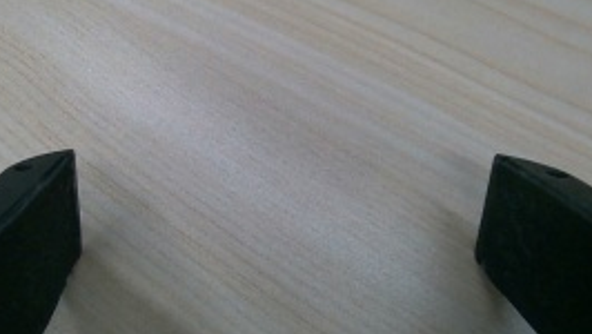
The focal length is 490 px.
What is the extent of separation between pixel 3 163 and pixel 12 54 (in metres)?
0.032

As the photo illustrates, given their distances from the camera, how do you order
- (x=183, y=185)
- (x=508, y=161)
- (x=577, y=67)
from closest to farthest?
(x=508, y=161)
(x=183, y=185)
(x=577, y=67)

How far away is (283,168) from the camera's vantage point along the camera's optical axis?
0.113 meters

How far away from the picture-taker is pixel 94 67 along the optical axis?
0.118m

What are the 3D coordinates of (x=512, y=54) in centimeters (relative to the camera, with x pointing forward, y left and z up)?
(13.4, -5.7, 3.0)

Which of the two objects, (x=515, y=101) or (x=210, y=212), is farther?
(x=515, y=101)

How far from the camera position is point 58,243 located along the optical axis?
75 mm

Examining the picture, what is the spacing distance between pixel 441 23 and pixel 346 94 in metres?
0.037

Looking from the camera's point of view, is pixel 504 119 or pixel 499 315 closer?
pixel 499 315

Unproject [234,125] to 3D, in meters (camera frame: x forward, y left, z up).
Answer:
(0.116, 0.015, 0.010)

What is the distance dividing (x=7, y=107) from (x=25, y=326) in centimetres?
6.7

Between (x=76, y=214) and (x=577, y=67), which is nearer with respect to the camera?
(x=76, y=214)

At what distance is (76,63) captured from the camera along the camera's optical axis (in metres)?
0.118

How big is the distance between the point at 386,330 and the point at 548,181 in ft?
0.139

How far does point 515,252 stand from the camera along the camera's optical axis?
3.37 inches

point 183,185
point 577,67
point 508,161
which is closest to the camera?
point 508,161

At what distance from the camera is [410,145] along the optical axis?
0.391ft

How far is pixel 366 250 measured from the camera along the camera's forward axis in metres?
0.107

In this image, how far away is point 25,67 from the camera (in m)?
0.115

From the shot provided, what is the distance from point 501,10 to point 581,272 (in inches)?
3.62

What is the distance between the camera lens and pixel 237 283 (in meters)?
0.101

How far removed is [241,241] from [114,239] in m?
0.027

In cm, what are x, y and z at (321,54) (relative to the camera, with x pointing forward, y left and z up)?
(12.8, -0.6, 3.0)
